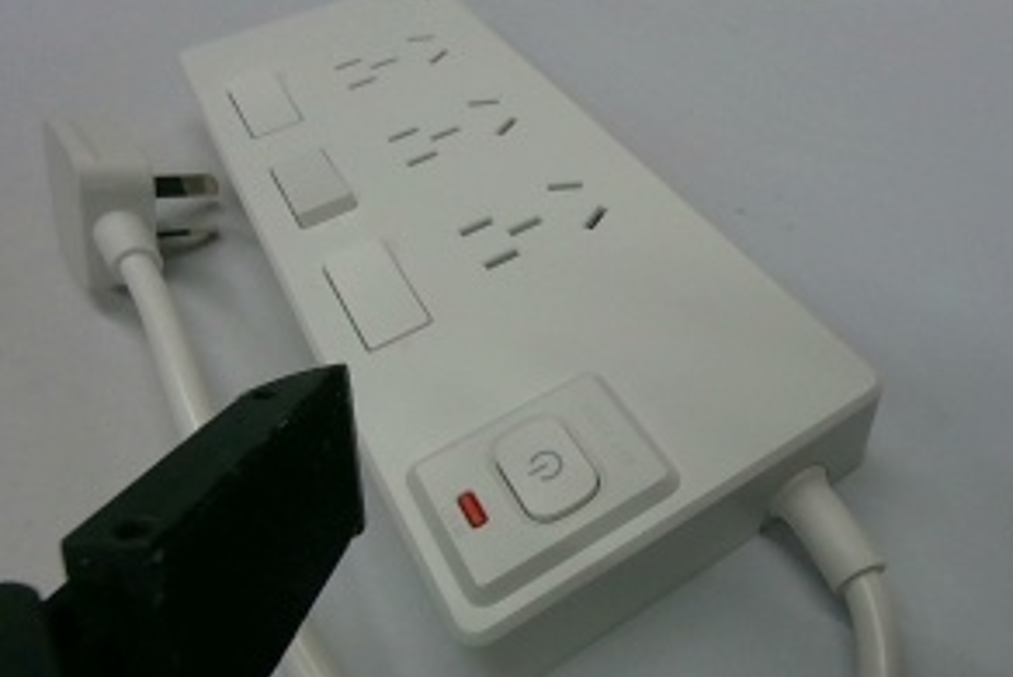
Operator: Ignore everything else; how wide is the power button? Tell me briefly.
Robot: Just about 13 mm.
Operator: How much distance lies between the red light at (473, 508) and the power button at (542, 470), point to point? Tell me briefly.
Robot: Roughly 13 mm in a straight line.
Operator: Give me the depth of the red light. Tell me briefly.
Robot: 121 mm, roughly.
